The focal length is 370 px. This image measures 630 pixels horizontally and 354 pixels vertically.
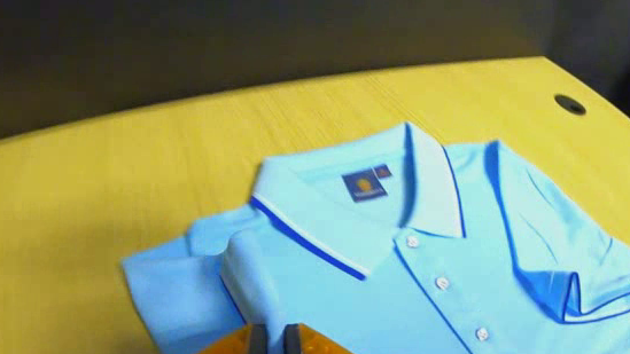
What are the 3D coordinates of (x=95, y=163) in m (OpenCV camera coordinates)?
(-0.179, -0.012, 0.263)

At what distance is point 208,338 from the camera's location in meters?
0.168

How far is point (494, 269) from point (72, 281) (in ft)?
0.913

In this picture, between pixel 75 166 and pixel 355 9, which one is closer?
pixel 75 166

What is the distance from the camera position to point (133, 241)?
8.62 inches

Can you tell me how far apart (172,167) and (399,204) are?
17.6 centimetres

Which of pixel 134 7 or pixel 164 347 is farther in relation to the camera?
pixel 134 7

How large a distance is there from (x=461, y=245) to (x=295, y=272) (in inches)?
4.57

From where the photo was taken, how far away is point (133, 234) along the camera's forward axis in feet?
0.732

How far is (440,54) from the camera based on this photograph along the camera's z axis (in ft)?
1.373

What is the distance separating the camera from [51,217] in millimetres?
220

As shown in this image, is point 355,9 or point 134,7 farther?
point 355,9

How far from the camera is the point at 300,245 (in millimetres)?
230

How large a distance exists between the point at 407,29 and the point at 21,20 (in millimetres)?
354

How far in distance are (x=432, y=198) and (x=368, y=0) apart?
7.95 inches

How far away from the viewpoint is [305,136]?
31.5cm

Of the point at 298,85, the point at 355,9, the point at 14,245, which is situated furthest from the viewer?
the point at 298,85

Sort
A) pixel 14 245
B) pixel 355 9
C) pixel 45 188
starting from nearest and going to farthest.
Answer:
pixel 14 245, pixel 45 188, pixel 355 9

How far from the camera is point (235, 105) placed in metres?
0.336

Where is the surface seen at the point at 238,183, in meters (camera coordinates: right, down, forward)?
(-0.057, 0.006, 0.268)

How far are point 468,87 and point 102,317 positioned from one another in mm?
458

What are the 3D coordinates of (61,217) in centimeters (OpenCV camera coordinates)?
(-18.4, 3.6, 22.1)

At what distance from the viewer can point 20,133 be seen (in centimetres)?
26.1
